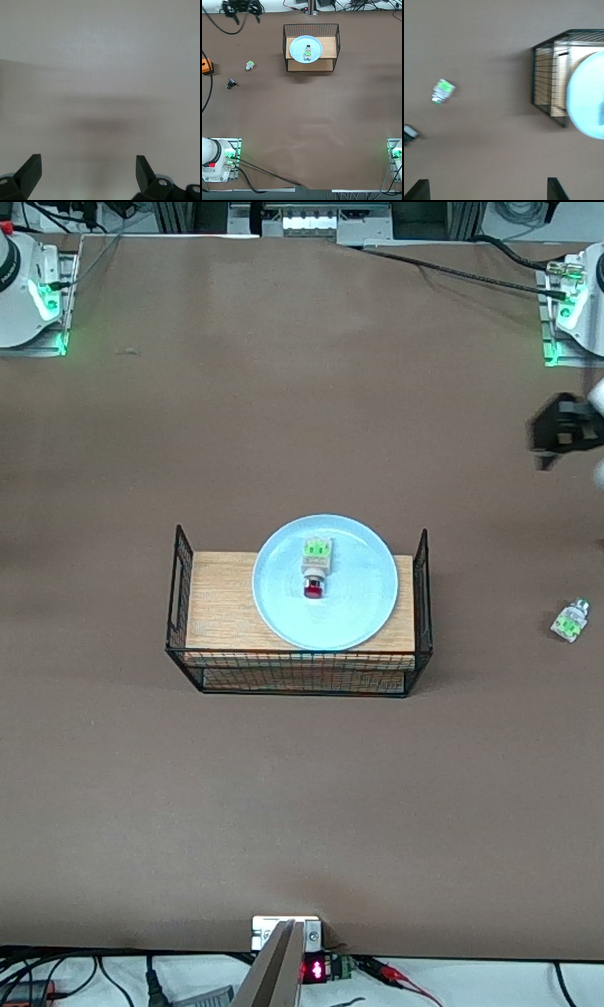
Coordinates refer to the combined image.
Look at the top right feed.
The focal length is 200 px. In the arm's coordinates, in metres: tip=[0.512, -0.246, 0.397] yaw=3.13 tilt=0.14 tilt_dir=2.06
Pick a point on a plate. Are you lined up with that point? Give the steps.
Plate: at (587, 94)
Spot straight below the gripper: (488, 99)
Gap right in the image ≈ 0.203 m
Gap up in the image ≈ 0.033 m
Image right, in the arm's axes = (cos(yaw), sin(yaw)) = (cos(3.13), sin(3.13)) = (-1.000, 0.012)
Image up, in the arm's axes = (-sin(yaw), cos(yaw)) = (-0.012, -1.000)
Move = gap right × image right + gap up × image up = 0.203 × (-1.000, 0.012) + 0.033 × (-0.012, -1.000) = (-0.203, -0.031) m
Goal = tip + move = (0.512, -0.246) + (-0.203, -0.031) = (0.309, -0.277) m
Distance to move = √((-0.203)² + (-0.031)²) = 0.205 m
Lined up (within 0.02 m)? 0.205 ≥ 0.02, so no
